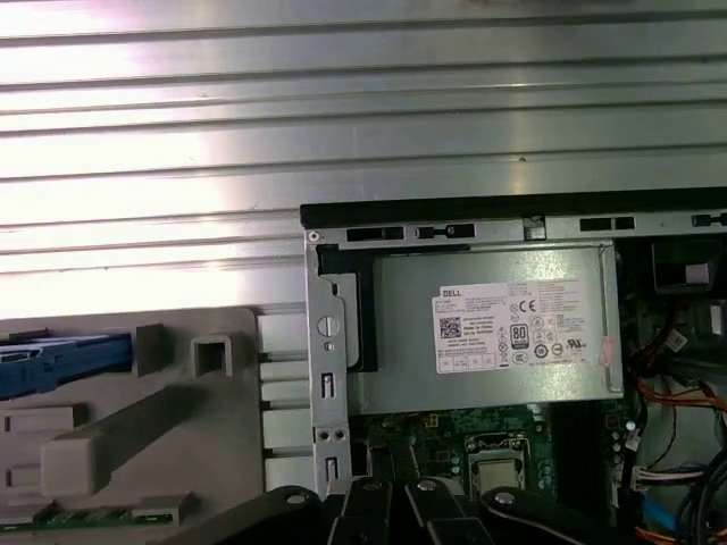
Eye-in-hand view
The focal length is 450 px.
Camera distance of the spot at pixel (531, 480), in centimeters? Around 35.5 cm.
Could you figure out which of the spot at pixel (212, 55) and the spot at pixel (35, 392) is farther away? The spot at pixel (212, 55).
what depth is the spot at pixel (278, 435) at
Measure in centimeters. Around 37.0 cm.
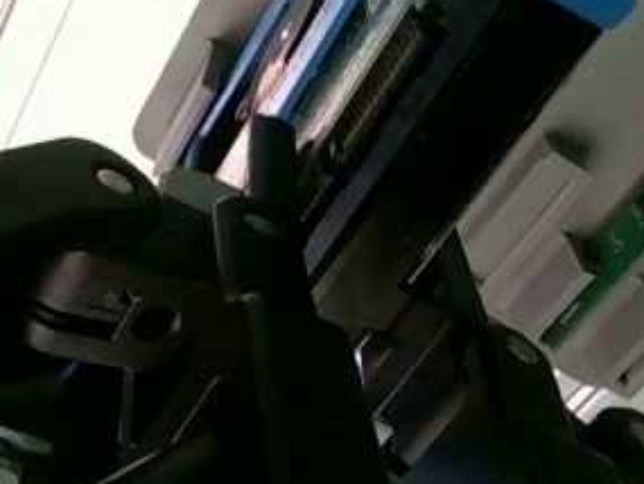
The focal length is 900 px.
Camera distance of the spot at pixel (256, 338), in centimeters? Around 9.3 cm.
Could you figure out which of the spot at pixel (362, 482) and the spot at pixel (114, 234) is farther away? The spot at pixel (114, 234).
what depth is the spot at pixel (35, 453) at
Measure in centimeters. Around 113.9 cm.
